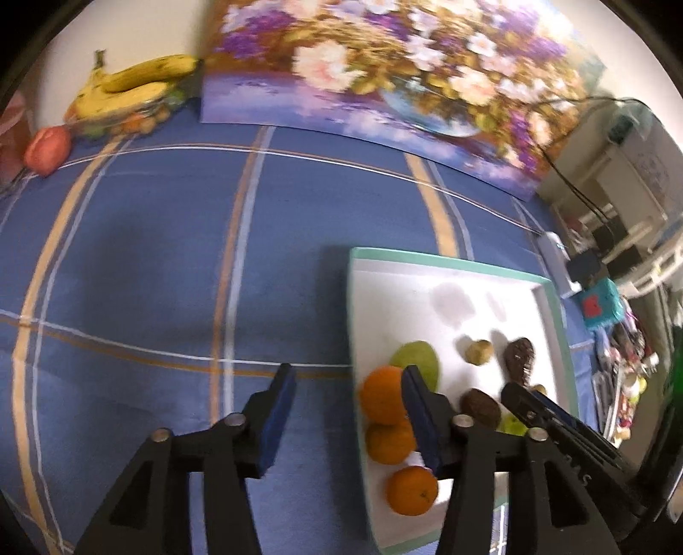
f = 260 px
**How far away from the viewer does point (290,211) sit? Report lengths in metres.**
0.223 m

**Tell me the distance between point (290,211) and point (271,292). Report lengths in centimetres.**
8.1 cm

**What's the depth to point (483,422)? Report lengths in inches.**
6.6 in

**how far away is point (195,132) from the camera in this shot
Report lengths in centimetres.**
23.7 cm

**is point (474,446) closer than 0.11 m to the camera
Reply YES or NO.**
YES

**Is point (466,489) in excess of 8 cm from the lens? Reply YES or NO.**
NO

